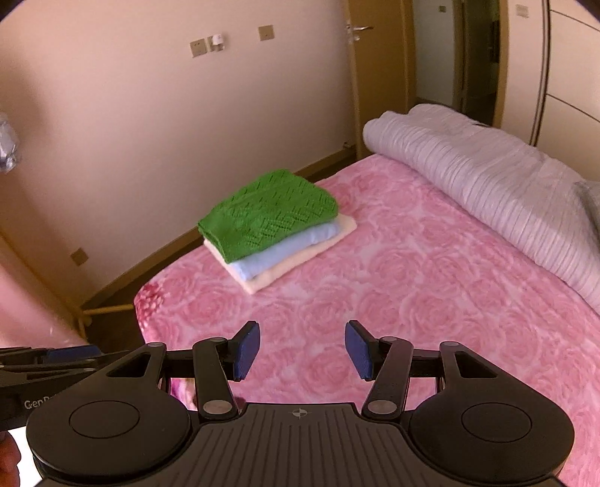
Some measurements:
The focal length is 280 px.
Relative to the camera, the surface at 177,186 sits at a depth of 1.426 m.
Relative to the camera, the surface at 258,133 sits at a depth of 1.546 m.
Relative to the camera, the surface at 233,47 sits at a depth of 1.122 m.
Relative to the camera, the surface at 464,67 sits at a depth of 2.058 m.
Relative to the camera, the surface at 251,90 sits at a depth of 1.343 m.
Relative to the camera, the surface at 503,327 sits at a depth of 0.453 m.
